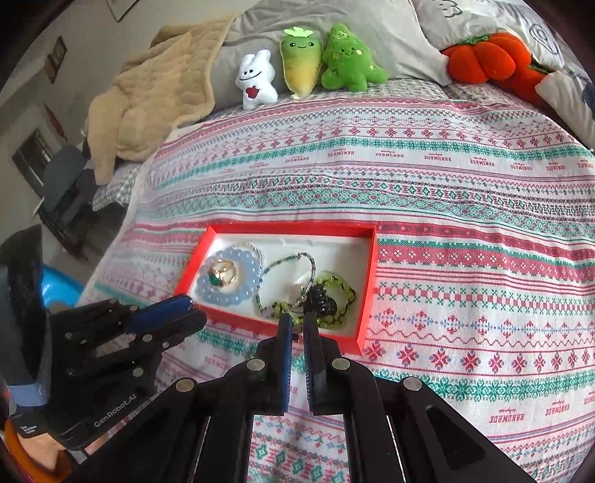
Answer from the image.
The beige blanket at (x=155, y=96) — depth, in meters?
Roughly 0.670 meters.
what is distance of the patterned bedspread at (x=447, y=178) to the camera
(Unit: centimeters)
Roughly 25.2 centimeters.
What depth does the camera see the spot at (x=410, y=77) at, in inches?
Roughly 19.8 inches.
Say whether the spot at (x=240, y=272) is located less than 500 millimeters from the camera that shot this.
Yep.
